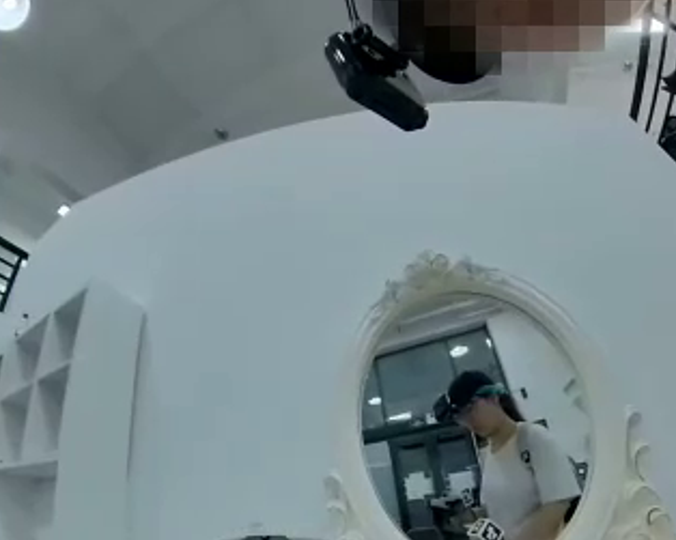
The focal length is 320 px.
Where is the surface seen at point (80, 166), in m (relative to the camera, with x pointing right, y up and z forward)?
(-2.994, 1.493, 3.324)

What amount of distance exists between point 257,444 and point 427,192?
832mm

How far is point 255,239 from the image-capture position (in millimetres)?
1115

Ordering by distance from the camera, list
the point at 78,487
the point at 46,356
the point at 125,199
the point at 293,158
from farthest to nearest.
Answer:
the point at 125,199 > the point at 293,158 > the point at 46,356 > the point at 78,487

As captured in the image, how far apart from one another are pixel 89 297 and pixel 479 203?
1.23 metres

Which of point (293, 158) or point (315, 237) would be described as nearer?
point (315, 237)

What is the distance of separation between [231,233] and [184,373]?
1.807 feet

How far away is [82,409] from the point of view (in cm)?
69.0

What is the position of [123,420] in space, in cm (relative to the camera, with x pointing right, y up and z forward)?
(-67.9, -45.5, 80.7)

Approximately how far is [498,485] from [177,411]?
841mm

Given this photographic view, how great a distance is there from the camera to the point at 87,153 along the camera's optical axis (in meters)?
3.31

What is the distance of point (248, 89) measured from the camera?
3.64 m

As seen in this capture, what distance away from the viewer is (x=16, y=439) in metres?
0.80

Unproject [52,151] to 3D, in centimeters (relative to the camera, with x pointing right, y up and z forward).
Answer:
(-314.4, 165.4, 300.1)

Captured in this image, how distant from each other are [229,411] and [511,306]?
0.72 meters

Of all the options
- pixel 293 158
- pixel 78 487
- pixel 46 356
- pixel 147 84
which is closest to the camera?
pixel 78 487

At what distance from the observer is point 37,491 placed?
2.429 feet

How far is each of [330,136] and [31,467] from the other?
63.90 inches

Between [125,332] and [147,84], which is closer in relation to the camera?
[125,332]

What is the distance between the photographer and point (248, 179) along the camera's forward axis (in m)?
1.37

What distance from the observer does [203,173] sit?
1580mm

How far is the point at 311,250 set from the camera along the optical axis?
99.4 cm

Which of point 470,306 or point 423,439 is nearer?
point 423,439
